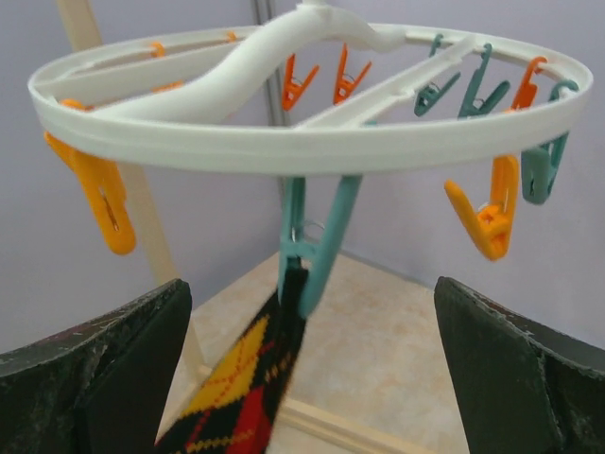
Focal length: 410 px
Prompt: Tell me the distance from the viewpoint to the point at (x=143, y=31). A rough figure will do.
Response: 24in

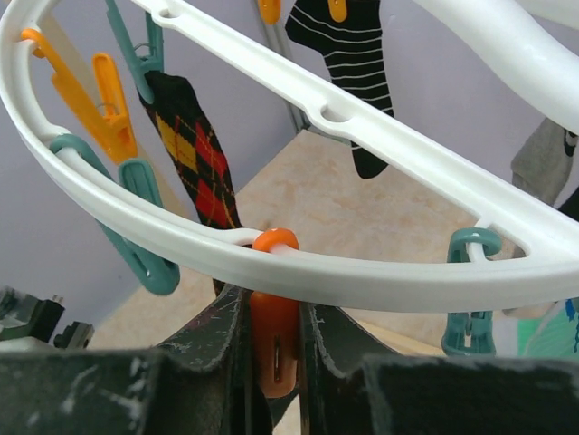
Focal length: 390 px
Prompt: Tell me the distance from the viewpoint to the point at (x=473, y=113). A rough figure will do.
Response: 23in

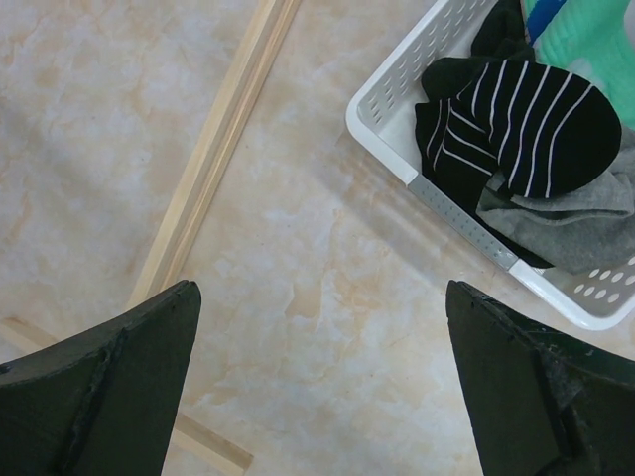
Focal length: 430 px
Prompt: Tell me the distance from the viewpoint to the point at (x=373, y=41). A rough figure will do.
Response: 14in

